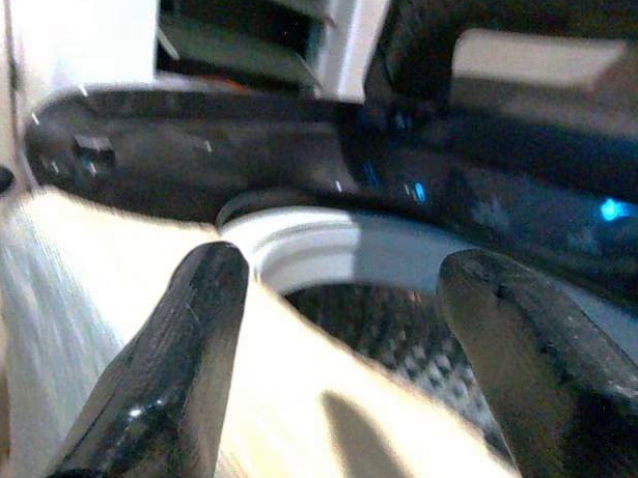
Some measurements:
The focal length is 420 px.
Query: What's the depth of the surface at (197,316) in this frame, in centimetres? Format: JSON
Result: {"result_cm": 7.0}
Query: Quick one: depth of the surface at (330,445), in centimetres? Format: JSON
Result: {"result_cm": 10.0}
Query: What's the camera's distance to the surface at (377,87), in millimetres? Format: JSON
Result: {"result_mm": 515}
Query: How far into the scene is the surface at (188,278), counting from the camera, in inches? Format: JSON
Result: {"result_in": 3.1}
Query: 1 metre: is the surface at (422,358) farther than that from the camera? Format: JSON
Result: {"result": false}
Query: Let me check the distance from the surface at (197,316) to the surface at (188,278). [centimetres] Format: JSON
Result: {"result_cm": 1.2}
